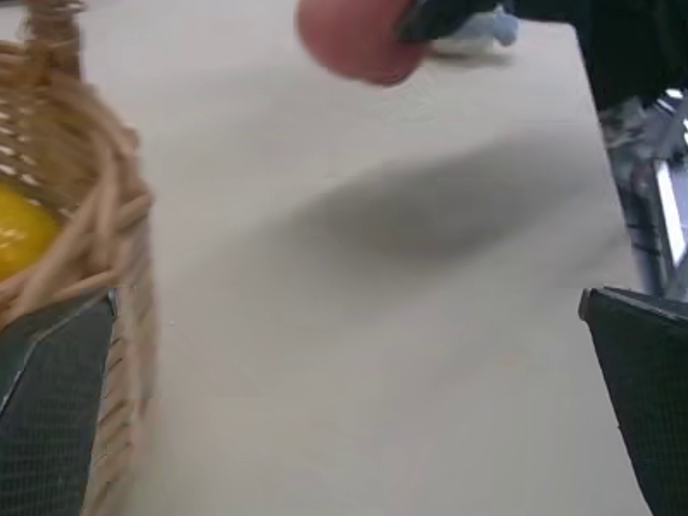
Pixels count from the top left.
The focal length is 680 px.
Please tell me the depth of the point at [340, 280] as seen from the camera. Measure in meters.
Approx. 0.318 m

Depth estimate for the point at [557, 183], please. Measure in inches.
Approx. 17.1 in

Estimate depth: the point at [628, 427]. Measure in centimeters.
Approx. 9.4 cm

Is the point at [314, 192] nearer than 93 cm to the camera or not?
Yes

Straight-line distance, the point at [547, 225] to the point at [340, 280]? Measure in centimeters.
Approx. 13.8 cm

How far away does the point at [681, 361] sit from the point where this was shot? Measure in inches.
Approx. 3.2 in

